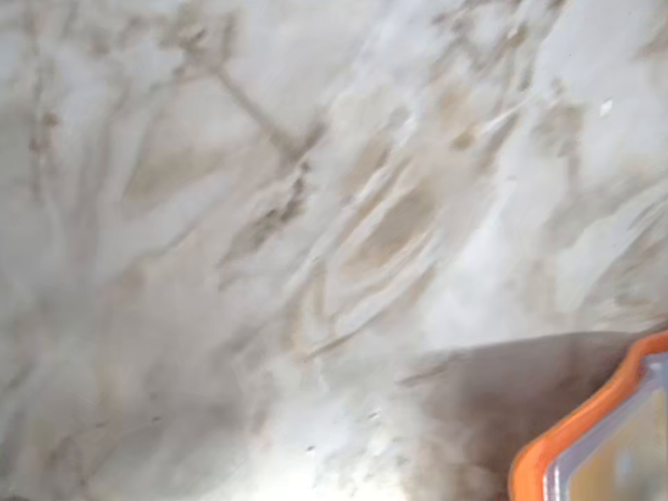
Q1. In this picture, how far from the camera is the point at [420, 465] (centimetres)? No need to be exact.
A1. 15 cm.

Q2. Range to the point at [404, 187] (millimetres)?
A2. The camera is 144 mm from the point at [404, 187].

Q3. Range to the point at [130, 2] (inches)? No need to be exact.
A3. Approximately 5 in.

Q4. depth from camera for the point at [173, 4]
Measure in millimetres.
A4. Maybe 122 mm.

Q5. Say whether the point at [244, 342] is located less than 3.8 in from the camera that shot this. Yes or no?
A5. No.

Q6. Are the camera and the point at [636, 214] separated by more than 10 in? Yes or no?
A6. No.

